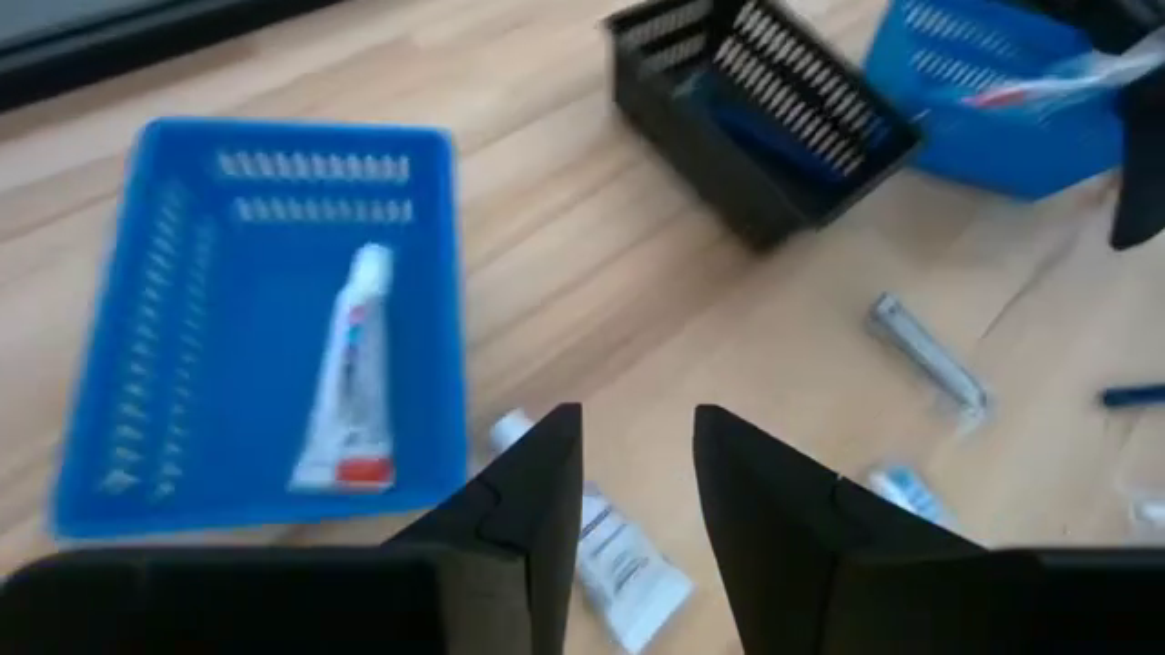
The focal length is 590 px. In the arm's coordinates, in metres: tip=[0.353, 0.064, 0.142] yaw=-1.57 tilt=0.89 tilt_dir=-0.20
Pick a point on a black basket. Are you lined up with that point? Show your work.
Black basket: at (770, 124)
Going straight down, the gripper lands at: (526, 557)
Gap right in the picture ≈ 0.138 m
Gap up in the picture ≈ 0.257 m
Picture right, in the arm's axes = (cos(yaw), sin(yaw)) = (cos(-1.57), sin(-1.57)) = (0.001, -1.000)
Picture up, in the arm's axes = (-sin(yaw), cos(yaw)) = (1.000, 0.001)
Move = gap right × picture right + gap up × picture up = 0.138 × (0.001, -1.000) + 0.257 × (1.000, 0.001) = (0.257, -0.138) m
Goal = tip + move = (0.353, 0.064) + (0.257, -0.138) = (0.610, -0.074) m
Length of the move = √(0.257² + (-0.138)²) = 0.292 m
Lined up (within 0.02 m)? 0.292 ≥ 0.02, so no
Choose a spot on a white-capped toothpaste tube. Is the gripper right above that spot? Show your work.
White-capped toothpaste tube: at (638, 588)
Going straight down, the gripper lands at: (526, 557)
Gap right in the picture ≈ 0.042 m
Gap up in the picture ≈ -0.012 m
Picture right, in the arm's axes = (cos(yaw), sin(yaw)) = (cos(-1.57), sin(-1.57)) = (0.001, -1.000)
Picture up, in the arm's axes = (-sin(yaw), cos(yaw)) = (1.000, 0.001)
Move = gap right × picture right + gap up × picture up = 0.042 × (0.001, -1.000) + (-0.012) × (1.000, 0.001) = (-0.012, -0.042) m
Goal = tip + move = (0.353, 0.064) + (-0.012, -0.042) = (0.341, 0.022) m
Length of the move = √((-0.012)² + (-0.042)²) = 0.044 m
Lined up (within 0.02 m)? 0.044 ≥ 0.02, so no
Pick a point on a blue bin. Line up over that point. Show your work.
Blue bin: at (261, 199)
Going straight down, the gripper lands at: (526, 557)
Gap right in the picture ≈ -0.128 m
Gap up in the picture ≈ 0.140 m
Picture right, in the arm's axes = (cos(yaw), sin(yaw)) = (cos(-1.57), sin(-1.57)) = (0.001, -1.000)
Picture up, in the arm's axes = (-sin(yaw), cos(yaw)) = (1.000, 0.001)
Move = gap right × picture right + gap up × picture up = -0.128 × (0.001, -1.000) + 0.140 × (1.000, 0.001) = (0.140, 0.128) m
Goal = tip + move = (0.353, 0.064) + (0.140, 0.128) = (0.493, 0.192) m
Length of the move = √(0.140² + 0.128²) = 0.190 m
Already lined up (within 0.02 m)? 0.190 ≥ 0.02, so no
